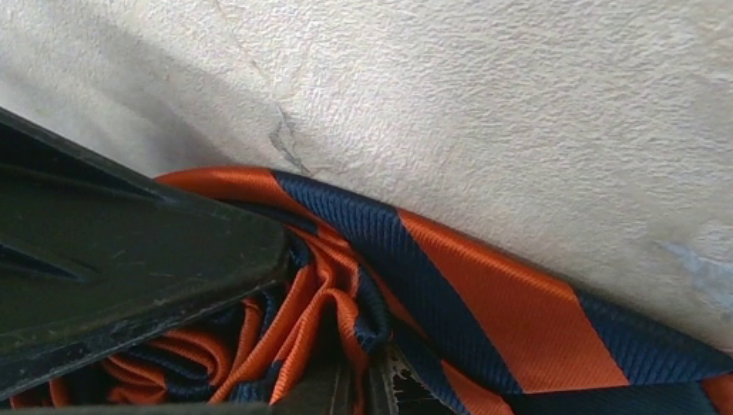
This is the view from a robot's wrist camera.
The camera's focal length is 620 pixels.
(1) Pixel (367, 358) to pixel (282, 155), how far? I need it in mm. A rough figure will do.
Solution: 45 mm
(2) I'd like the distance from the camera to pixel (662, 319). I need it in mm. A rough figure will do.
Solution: 105 mm
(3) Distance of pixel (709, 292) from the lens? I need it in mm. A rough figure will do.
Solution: 96 mm
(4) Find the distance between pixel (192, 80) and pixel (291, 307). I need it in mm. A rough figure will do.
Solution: 51 mm
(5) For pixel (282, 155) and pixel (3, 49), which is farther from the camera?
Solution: pixel (3, 49)
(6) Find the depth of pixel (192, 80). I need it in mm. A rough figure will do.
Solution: 127 mm
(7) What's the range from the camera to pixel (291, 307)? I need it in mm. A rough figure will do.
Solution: 122 mm
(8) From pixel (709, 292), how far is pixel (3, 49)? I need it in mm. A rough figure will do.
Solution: 170 mm
